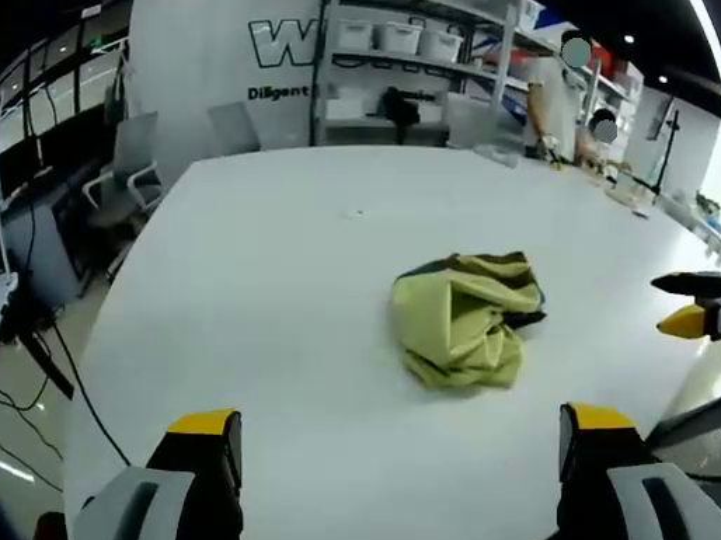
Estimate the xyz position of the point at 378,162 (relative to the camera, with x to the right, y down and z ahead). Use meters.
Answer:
(0.050, -0.345, 0.909)

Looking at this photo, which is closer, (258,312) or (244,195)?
(258,312)

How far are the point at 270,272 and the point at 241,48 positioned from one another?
252.7cm

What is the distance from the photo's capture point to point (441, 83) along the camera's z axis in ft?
8.426

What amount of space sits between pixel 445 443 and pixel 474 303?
0.488 ft

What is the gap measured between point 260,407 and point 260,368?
0.047 metres

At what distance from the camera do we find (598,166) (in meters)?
1.364

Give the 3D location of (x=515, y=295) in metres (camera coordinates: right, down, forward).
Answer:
(0.177, 0.029, 0.309)

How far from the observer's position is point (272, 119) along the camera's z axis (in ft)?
7.644

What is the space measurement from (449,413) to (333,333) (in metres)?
0.155

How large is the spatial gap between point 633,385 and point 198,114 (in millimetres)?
2894

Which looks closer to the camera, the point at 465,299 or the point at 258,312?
the point at 465,299

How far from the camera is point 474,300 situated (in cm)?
29.9

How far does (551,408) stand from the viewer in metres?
0.243

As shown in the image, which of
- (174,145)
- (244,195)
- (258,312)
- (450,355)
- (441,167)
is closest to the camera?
(450,355)

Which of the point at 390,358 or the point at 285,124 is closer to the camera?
the point at 390,358

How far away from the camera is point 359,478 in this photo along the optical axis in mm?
201

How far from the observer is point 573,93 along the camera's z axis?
1.133m

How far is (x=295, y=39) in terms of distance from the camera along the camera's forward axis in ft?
6.462

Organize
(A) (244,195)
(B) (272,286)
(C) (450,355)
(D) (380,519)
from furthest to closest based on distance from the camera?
(A) (244,195), (B) (272,286), (C) (450,355), (D) (380,519)

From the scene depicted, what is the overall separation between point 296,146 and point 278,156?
1770 mm

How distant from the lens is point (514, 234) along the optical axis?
559mm

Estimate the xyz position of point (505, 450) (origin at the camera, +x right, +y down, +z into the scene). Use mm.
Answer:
(129, 168, 213)
